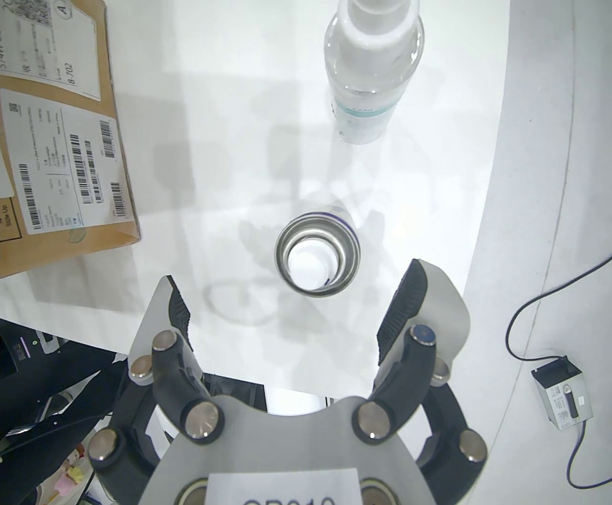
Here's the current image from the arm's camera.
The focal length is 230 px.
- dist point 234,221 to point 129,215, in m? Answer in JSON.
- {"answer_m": 0.115}
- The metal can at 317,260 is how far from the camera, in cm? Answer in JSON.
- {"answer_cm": 9.4}
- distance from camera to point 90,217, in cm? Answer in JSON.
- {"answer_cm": 19.7}
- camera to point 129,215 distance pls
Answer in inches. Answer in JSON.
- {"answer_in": 9.2}
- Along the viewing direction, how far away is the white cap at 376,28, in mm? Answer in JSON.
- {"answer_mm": 63}
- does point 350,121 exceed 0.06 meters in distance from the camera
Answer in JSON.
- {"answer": true}
